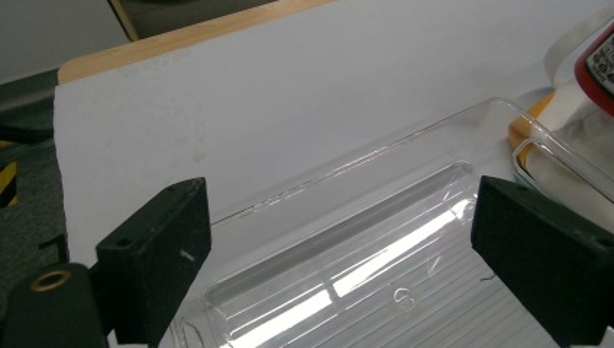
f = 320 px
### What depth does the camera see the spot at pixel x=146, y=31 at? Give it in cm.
Approximately 145.0 centimeters.

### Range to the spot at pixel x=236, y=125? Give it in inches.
12.7 inches or so.

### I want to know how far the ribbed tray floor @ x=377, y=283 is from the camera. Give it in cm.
It's about 22.9 centimeters away.

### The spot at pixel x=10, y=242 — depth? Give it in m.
Its depth is about 0.917 meters.

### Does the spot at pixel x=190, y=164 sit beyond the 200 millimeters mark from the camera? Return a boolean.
True

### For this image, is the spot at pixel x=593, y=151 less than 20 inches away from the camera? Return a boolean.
True

